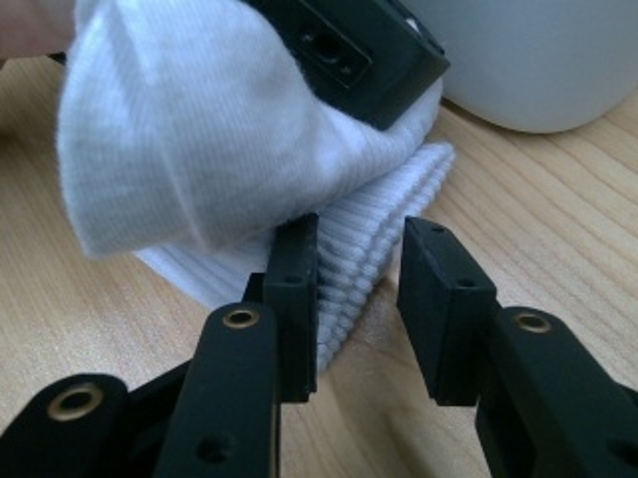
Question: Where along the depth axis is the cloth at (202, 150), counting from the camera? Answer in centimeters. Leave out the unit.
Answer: 7.5

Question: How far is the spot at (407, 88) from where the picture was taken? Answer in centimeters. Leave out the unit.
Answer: 10.1

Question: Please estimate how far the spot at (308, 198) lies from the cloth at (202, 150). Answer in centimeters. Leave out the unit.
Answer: 2.2

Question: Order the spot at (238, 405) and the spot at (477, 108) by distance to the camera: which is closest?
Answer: spot at (238, 405)

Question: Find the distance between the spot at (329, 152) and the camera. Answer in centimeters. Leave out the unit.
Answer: 8.5

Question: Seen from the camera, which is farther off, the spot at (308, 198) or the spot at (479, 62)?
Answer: spot at (479, 62)

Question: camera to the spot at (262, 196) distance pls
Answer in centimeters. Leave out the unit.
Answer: 7.7

